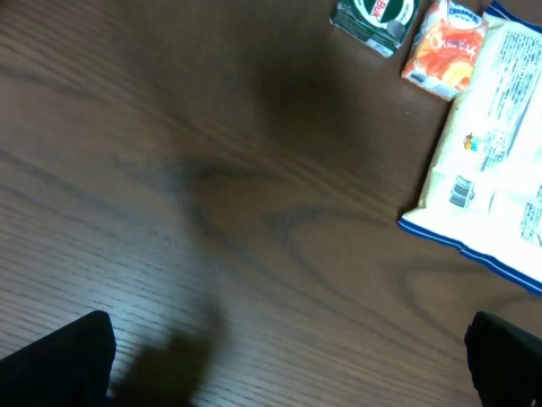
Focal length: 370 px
**What's the z-distance of the barcode at [461, 193] from the camera, in centimetres? Format: JSON**
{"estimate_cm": 29.5}

**Operator question: how far should I jog the arm left/right and up/down to center on the green packet at [376, 20], in centimetres? Format: JSON Count right and down as positive.**
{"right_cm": 7.2, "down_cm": -7.6}

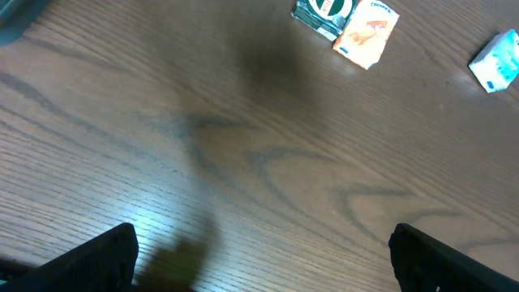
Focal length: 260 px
**What's the z-distance of the green packet from the camera, in centimetres? Format: JSON**
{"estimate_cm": 29.0}

**Operator question: how far should I jog the arm left/right and up/down to center on the green packet, in centimetres? Format: JSON Use signs: + is right and down.**
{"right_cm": 6.9, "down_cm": -7.7}

